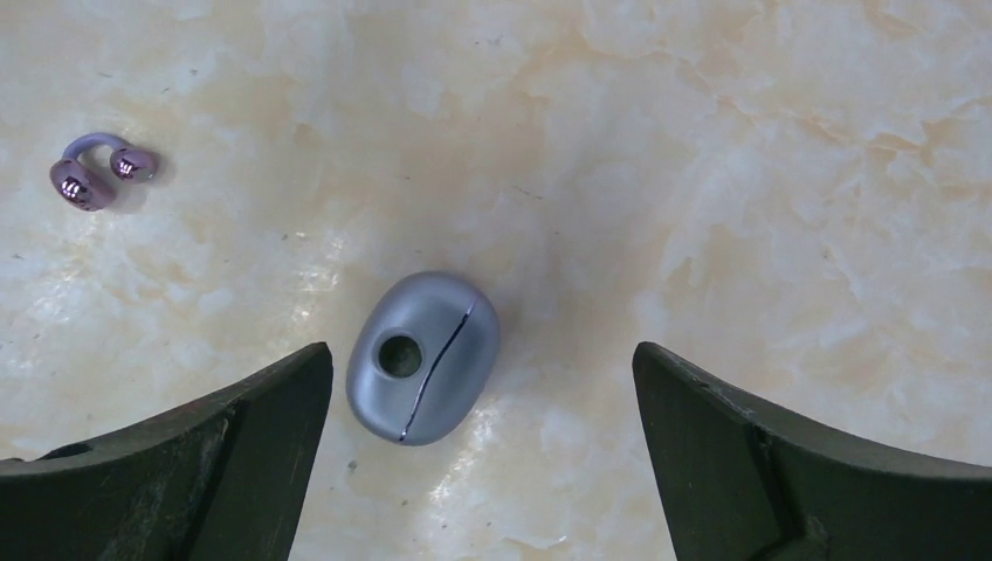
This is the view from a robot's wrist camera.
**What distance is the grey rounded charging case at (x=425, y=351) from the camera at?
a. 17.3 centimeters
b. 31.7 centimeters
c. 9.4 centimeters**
a. 17.3 centimeters

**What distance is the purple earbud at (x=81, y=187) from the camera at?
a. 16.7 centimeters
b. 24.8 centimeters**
a. 16.7 centimeters

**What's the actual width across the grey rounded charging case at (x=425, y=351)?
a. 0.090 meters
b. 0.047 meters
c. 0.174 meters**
b. 0.047 meters

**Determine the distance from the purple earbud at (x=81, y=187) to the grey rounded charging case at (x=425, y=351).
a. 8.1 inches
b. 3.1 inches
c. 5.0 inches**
c. 5.0 inches

